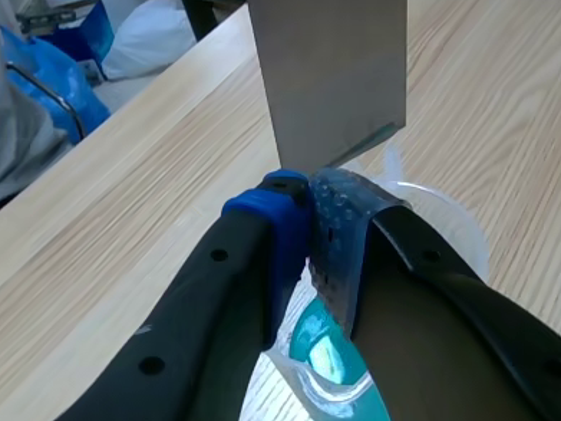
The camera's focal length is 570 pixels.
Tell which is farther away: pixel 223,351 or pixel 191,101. Ranking pixel 223,351 and pixel 191,101 by depth, the farther comes out as pixel 191,101.
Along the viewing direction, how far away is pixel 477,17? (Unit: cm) The depth of pixel 477,17 is 46.0cm.
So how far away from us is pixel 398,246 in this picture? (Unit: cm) The distance from the camera to pixel 398,246 is 9.6cm.
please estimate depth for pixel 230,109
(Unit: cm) From the viewpoint of this photo, pixel 230,109 is 45.4cm away.
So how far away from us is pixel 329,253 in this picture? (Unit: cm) The camera sees pixel 329,253 at a depth of 11.8cm.
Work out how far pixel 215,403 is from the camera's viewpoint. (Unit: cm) The scene depth at pixel 215,403 is 7.9cm.
